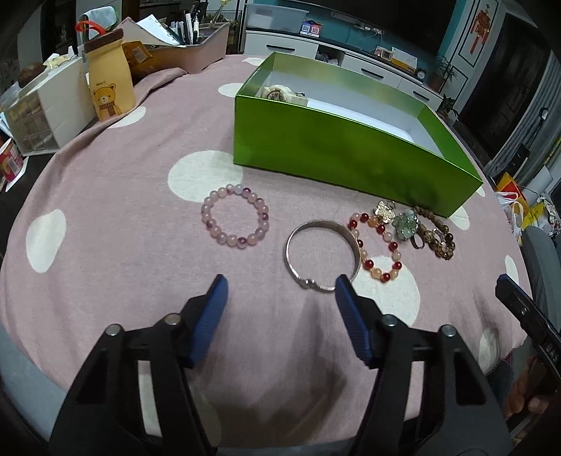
How much farther from the camera is the spot at pixel (373, 97) than the spot at pixel (173, 240)?
=> About 14.3cm.
which one is more distant the spot at pixel (251, 107) or the spot at pixel (261, 179)
=> The spot at pixel (261, 179).
Quick one: depth of the spot at pixel (418, 340)?
=> About 6.4cm.
Do you think the spot at pixel (197, 256) or the spot at pixel (230, 128) is closer to the camera?
=> The spot at pixel (197, 256).
Distance from the spot at pixel (251, 107) to the spot at pixel (373, 97)?
=> About 25.7cm.
